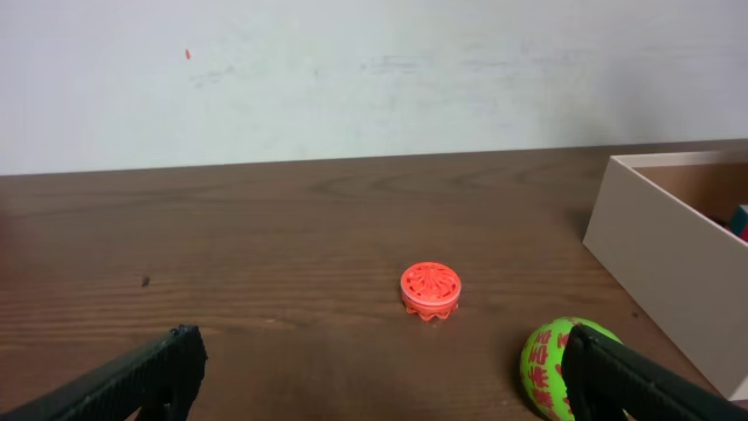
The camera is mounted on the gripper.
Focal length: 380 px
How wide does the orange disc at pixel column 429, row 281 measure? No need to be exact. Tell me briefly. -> About 0.05m, judging by the image.
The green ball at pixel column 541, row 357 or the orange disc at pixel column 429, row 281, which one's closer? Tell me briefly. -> The green ball, by the look of it.
